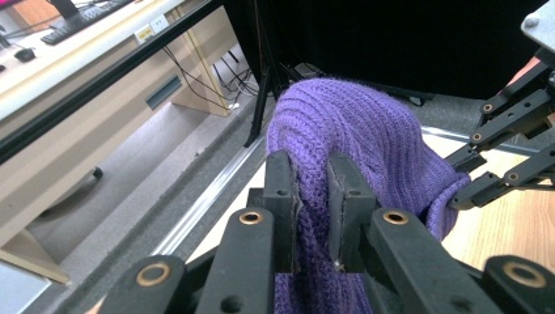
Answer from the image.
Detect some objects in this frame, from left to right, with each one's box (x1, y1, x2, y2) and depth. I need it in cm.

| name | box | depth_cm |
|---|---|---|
| wooden desk | [0, 0, 237, 283] | 104.6 |
| black computer mouse | [14, 48, 35, 63] | 107.5 |
| black keyboard | [41, 0, 134, 46] | 124.0 |
| wooden desk | [187, 135, 555, 272] | 39.0 |
| black curtain | [226, 0, 546, 98] | 108.9 |

